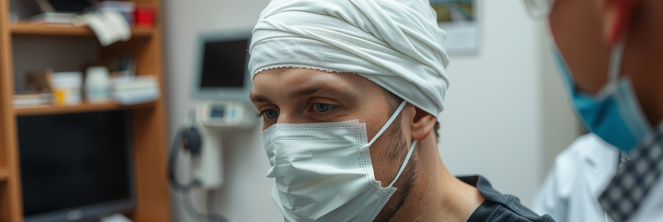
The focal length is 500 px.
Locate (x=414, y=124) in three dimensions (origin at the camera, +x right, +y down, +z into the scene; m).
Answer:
(0.18, 0.03, 1.11)

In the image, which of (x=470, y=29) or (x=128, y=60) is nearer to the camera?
(x=470, y=29)

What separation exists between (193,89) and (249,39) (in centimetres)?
42

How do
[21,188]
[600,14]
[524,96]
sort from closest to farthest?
[600,14] < [524,96] < [21,188]

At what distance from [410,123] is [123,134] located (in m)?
2.09

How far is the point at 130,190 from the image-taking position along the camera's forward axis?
2.76 metres

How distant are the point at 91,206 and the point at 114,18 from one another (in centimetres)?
98

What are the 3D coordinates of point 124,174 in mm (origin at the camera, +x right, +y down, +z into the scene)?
(-1133, 344, 2744)

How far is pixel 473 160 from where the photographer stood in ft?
6.45

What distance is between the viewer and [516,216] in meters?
1.07

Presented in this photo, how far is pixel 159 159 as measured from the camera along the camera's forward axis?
8.77 ft

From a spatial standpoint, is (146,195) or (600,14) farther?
(146,195)

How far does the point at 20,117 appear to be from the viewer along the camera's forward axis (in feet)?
7.71

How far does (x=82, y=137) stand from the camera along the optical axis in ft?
8.43

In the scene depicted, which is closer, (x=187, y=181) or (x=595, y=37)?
(x=595, y=37)

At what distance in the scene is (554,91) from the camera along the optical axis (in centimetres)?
185

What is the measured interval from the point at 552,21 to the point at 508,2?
1.21 m

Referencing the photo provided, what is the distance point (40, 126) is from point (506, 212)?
7.31ft

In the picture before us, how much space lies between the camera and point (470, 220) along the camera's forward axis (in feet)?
3.57

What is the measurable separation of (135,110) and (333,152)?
2032mm

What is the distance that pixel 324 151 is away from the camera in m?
1.08

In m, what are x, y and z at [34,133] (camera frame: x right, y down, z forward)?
(-1.42, 0.11, 2.40)

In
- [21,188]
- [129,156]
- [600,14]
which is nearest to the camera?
[600,14]
